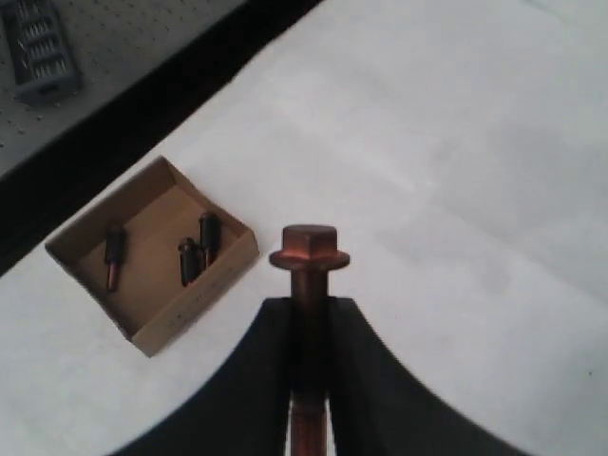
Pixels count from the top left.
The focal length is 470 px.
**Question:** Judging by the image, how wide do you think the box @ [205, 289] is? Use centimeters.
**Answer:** Around 15.1 centimeters

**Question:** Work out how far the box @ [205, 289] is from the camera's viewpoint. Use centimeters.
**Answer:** Around 45.6 centimeters

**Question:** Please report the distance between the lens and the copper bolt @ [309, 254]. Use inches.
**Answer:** Around 4.3 inches

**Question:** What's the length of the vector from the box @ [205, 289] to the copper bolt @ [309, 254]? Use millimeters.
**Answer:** Around 367 millimeters

